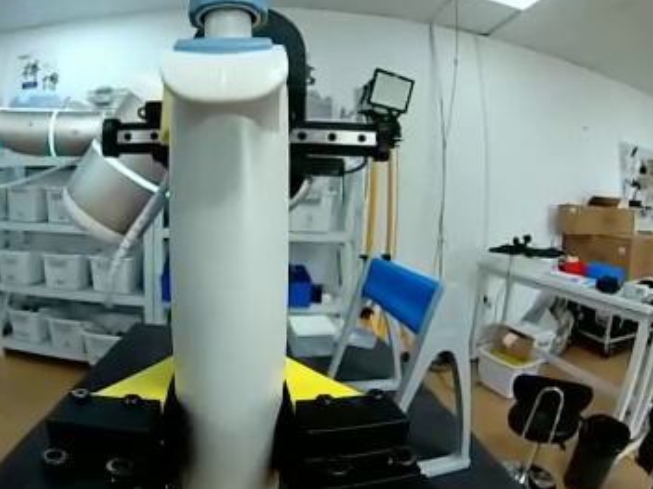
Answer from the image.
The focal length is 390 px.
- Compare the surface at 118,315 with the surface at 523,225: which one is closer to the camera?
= surface at 118,315
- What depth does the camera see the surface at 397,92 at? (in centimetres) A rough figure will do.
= 200
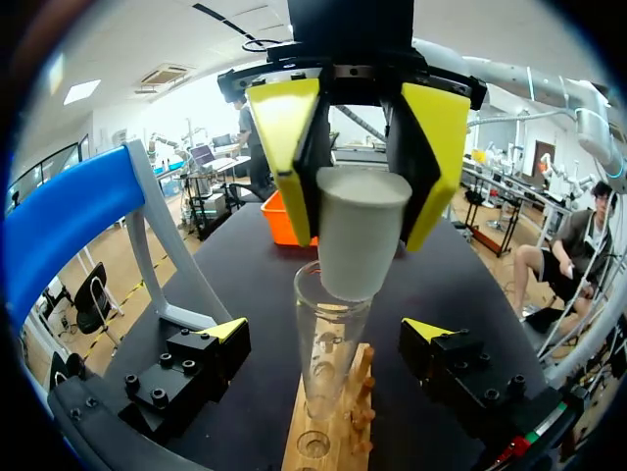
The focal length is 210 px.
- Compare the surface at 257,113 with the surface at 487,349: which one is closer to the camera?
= surface at 257,113
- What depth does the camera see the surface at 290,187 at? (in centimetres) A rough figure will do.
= 7
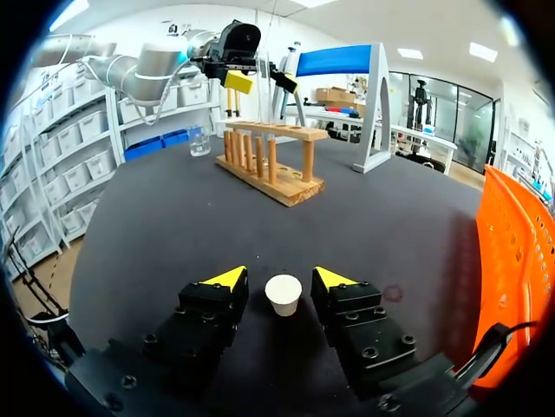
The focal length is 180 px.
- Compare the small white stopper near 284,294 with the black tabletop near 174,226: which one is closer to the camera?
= small white stopper
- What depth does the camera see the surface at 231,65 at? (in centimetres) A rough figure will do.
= 23
